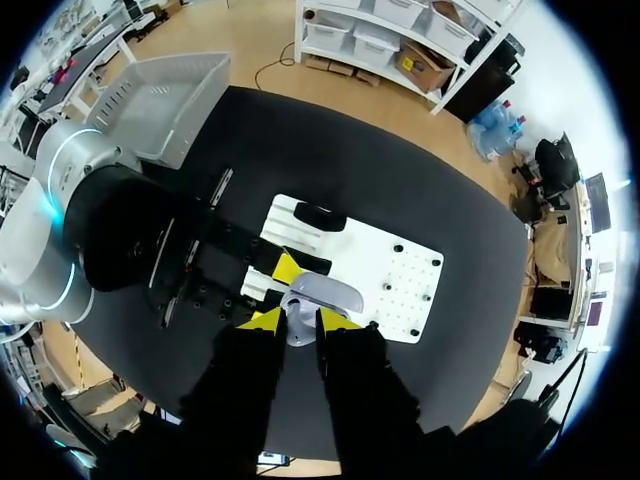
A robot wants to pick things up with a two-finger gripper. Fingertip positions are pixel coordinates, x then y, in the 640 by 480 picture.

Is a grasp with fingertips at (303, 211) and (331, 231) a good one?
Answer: No

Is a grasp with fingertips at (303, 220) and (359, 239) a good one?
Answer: No

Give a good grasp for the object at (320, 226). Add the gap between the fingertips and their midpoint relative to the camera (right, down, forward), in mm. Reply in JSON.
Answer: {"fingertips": [[312, 237], [323, 205]], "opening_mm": 49, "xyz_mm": [14, -17, 297]}

